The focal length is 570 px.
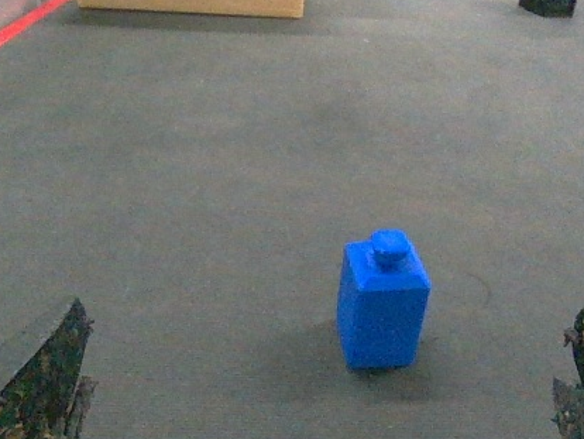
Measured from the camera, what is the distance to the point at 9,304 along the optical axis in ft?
1.348

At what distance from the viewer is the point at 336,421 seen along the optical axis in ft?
1.117

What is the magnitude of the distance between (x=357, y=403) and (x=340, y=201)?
23.5cm

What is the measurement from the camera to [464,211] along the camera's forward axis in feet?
1.776

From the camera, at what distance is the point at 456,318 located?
41.5 centimetres

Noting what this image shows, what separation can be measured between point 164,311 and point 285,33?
0.751 m

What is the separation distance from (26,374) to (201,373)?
0.298m

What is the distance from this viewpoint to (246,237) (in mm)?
489

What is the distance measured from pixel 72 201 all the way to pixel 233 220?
0.506 ft

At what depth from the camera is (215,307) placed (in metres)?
0.416

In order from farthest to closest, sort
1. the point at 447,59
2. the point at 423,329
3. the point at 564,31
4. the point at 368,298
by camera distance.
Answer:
the point at 564,31 > the point at 447,59 > the point at 423,329 > the point at 368,298

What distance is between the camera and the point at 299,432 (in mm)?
333

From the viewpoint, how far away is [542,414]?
0.351 meters

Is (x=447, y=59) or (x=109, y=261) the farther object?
(x=447, y=59)

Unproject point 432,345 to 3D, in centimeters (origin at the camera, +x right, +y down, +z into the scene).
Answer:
(9.5, 8.6, 39.2)

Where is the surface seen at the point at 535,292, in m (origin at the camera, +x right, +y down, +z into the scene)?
(0.187, 0.057, 0.443)

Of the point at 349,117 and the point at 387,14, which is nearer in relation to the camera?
the point at 349,117

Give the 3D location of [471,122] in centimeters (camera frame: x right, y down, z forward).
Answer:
(22.9, -12.5, 72.6)

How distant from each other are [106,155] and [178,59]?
33.4cm

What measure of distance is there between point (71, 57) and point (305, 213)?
0.565m

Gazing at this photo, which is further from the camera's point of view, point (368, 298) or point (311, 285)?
point (311, 285)

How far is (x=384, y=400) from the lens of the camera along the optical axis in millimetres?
354

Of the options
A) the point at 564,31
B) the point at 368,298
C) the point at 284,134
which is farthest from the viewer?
the point at 564,31
